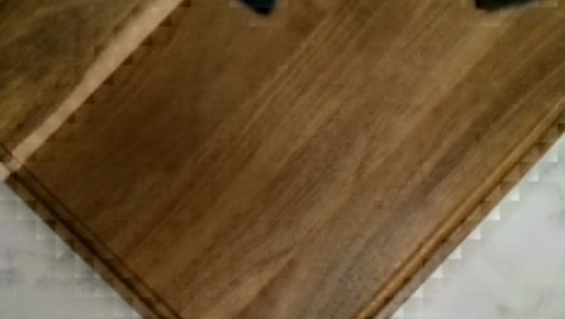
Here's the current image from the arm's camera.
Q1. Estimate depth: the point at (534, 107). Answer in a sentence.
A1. The point at (534, 107) appears at a camera distance of 18.2 inches.

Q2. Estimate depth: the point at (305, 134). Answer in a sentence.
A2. The point at (305, 134) appears at a camera distance of 17.9 inches.

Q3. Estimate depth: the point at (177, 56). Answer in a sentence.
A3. The point at (177, 56) appears at a camera distance of 18.2 inches.

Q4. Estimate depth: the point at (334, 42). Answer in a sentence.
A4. The point at (334, 42) appears at a camera distance of 18.4 inches.

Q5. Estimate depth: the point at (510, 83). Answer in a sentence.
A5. The point at (510, 83) appears at a camera distance of 18.3 inches.

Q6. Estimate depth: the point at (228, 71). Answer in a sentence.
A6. The point at (228, 71) appears at a camera distance of 18.2 inches.

